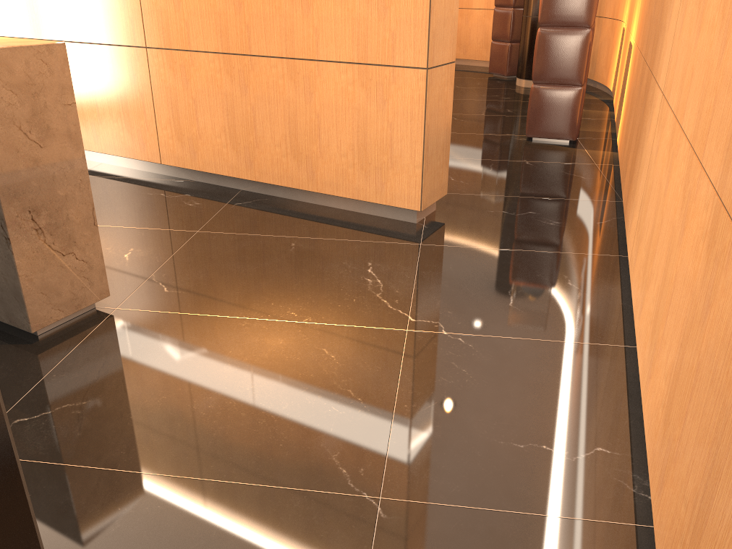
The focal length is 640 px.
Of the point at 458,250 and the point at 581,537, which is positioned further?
the point at 458,250

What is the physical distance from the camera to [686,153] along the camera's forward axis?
1.98m

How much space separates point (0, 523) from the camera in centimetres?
101

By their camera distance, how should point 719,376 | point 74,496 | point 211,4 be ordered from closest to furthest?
point 719,376 → point 74,496 → point 211,4

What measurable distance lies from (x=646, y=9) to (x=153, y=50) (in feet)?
11.3

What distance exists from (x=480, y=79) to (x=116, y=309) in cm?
812

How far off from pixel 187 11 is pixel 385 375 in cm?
300

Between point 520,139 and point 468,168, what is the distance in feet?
4.03

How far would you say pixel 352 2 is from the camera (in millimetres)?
3612

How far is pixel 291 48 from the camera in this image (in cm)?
391

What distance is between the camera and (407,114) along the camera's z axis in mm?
3695

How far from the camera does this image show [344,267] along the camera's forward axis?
133 inches

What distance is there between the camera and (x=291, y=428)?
2.16m

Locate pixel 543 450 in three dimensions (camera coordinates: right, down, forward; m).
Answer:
(0.57, 0.57, 2.07)

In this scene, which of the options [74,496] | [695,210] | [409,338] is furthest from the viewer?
[409,338]

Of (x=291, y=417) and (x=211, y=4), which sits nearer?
(x=291, y=417)

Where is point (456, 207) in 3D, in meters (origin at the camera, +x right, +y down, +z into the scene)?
(0.60, -0.44, 4.27)

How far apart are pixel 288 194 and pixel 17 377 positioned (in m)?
2.32

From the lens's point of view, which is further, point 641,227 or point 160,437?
point 641,227

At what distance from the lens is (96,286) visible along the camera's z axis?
2.86 metres

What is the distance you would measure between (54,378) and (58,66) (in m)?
1.20

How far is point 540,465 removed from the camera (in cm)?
201

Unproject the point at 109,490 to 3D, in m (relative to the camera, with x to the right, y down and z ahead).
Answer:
(-0.76, 0.64, 1.90)
